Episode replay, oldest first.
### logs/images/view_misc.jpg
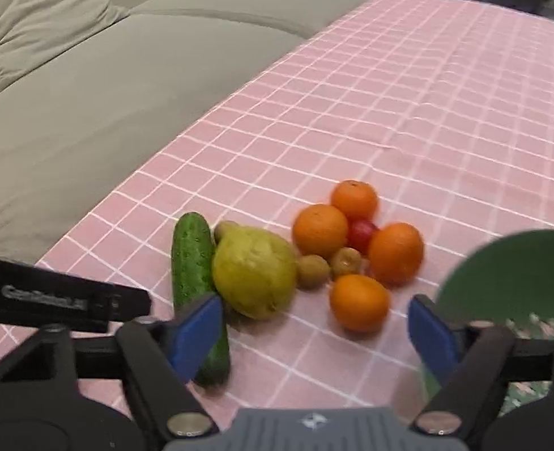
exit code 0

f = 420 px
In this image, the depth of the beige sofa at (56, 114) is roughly 59.5 cm.
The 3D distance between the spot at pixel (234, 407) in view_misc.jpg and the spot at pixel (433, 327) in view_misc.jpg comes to 20.5 cm.
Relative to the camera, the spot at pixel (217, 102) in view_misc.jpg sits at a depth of 59.8 cm.
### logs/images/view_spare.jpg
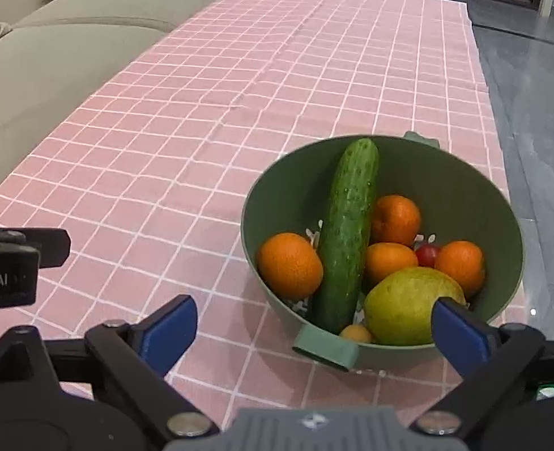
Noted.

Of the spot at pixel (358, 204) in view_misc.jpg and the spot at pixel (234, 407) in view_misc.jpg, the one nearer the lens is the spot at pixel (234, 407) in view_misc.jpg.
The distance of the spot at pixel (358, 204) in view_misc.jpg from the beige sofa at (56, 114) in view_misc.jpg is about 51.1 cm.
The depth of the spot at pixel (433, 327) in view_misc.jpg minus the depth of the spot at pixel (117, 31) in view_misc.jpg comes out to -75.0 cm.
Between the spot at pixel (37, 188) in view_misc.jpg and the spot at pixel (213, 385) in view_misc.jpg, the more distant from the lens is the spot at pixel (37, 188) in view_misc.jpg.
